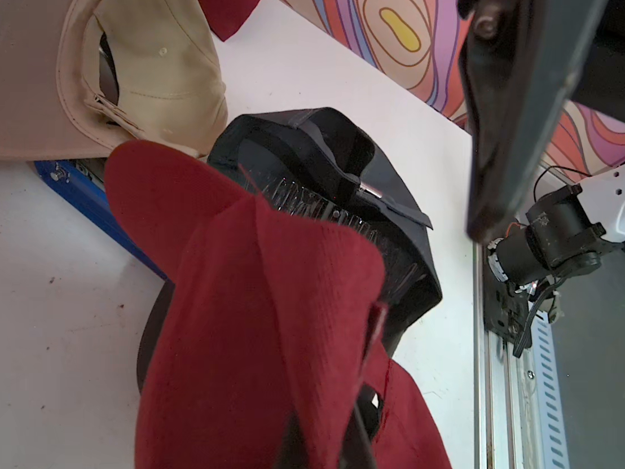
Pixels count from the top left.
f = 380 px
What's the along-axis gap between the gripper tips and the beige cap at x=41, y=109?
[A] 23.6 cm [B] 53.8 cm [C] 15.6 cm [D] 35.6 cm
A
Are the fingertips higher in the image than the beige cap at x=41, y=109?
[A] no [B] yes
A
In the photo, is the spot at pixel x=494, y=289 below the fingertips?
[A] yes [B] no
B
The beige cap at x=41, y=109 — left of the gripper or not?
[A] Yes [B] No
A
